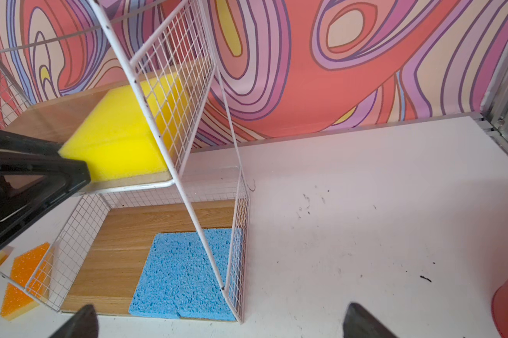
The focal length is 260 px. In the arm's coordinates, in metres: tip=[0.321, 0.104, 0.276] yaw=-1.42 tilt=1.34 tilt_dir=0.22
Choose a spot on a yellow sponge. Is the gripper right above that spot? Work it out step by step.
Yellow sponge: at (111, 142)
Going straight down, the gripper lands: below the picture
Gap right in the picture ≈ -0.064 m
Gap up in the picture ≈ 0.101 m
Picture right, in the arm's axes = (cos(yaw), sin(yaw)) = (cos(-1.42), sin(-1.42)) = (0.150, -0.989)
Picture up, in the arm's axes = (-sin(yaw), cos(yaw)) = (0.989, 0.150)
Move = gap right × picture right + gap up × picture up = -0.064 × (0.150, -0.989) + 0.101 × (0.989, 0.150) = (0.090, 0.078) m
Goal = tip + move = (0.321, 0.104) + (0.090, 0.078) = (0.411, 0.182) m
Distance to move = √(0.090² + 0.078²) = 0.119 m
Lined up (within 0.02 m)? 0.119 ≥ 0.02, so no
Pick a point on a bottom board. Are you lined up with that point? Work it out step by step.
Bottom board: at (109, 275)
Going straight down, the gripper lands: below the picture
Gap right in the picture ≈ -0.247 m
Gap up in the picture ≈ 0.184 m
Picture right, in the arm's axes = (cos(yaw), sin(yaw)) = (cos(-1.42), sin(-1.42)) = (0.150, -0.989)
Picture up, in the arm's axes = (-sin(yaw), cos(yaw)) = (0.989, 0.150)
Move = gap right × picture right + gap up × picture up = -0.247 × (0.150, -0.989) + 0.184 × (0.989, 0.150) = (0.145, 0.272) m
Goal = tip + move = (0.321, 0.104) + (0.145, 0.272) = (0.466, 0.376) m
Distance to move = √(0.145² + 0.272²) = 0.308 m
Lined up (within 0.02 m)? 0.308 ≥ 0.02, so no
